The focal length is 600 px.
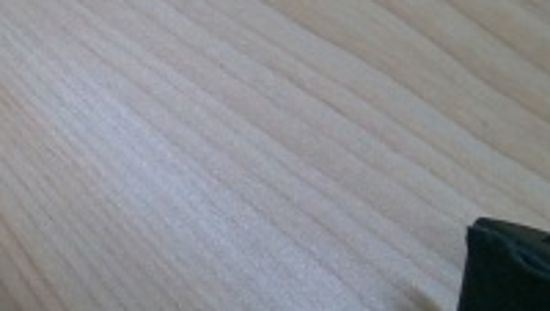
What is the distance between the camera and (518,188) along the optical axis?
4.95 inches

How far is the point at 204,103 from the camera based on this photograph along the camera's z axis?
0.125m

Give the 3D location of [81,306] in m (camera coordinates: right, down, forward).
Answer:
(-0.033, 0.026, 0.097)

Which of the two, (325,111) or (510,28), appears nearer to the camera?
(325,111)

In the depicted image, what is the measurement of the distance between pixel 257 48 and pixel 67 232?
0.059 metres

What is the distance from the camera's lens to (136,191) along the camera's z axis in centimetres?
11.1

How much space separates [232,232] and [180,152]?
0.020 m

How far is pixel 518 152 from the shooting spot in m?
0.131

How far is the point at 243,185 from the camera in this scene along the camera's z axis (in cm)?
11.6

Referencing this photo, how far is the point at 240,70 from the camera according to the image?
13.2 cm

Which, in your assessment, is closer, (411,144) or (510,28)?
(411,144)

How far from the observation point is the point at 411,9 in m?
0.150

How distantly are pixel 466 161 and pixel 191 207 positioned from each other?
0.055 meters

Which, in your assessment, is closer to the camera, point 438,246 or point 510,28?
point 438,246

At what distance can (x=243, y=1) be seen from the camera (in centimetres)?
14.3

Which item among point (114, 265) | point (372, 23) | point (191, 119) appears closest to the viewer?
point (114, 265)

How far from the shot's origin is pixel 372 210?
0.118 m

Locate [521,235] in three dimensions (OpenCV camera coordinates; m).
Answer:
(0.031, 0.011, 0.085)

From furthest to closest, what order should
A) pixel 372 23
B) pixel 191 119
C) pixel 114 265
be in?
pixel 372 23, pixel 191 119, pixel 114 265

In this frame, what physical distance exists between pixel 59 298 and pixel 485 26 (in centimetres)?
11.2

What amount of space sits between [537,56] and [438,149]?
0.121 feet

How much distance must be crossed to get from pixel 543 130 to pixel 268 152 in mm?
57

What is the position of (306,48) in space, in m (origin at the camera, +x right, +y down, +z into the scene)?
(0.006, -0.023, 0.138)
